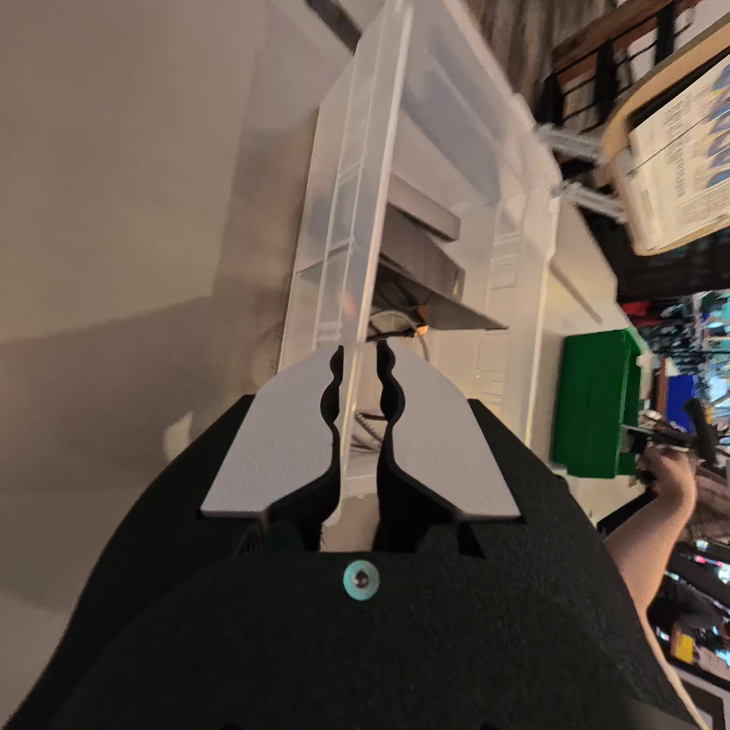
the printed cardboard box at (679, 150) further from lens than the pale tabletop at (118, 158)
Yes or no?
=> Yes.
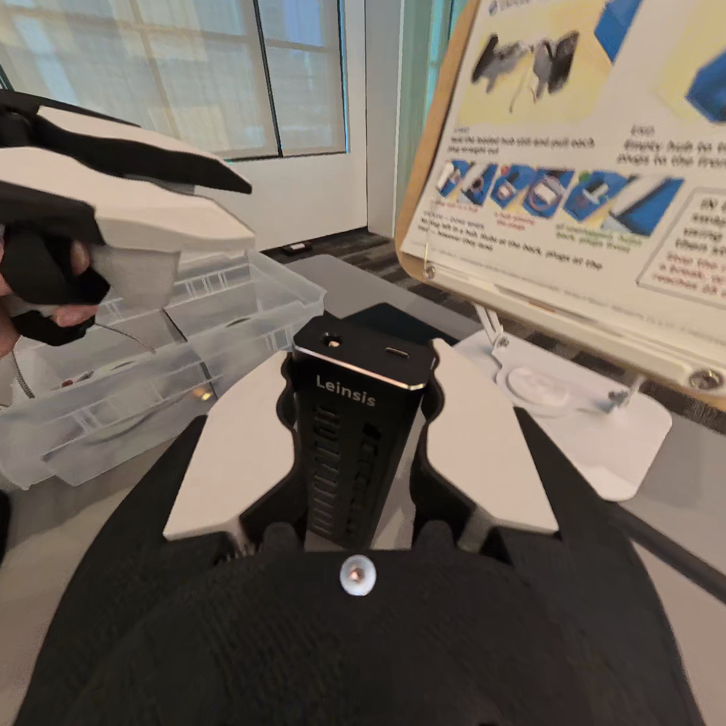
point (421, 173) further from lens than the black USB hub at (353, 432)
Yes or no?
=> Yes.
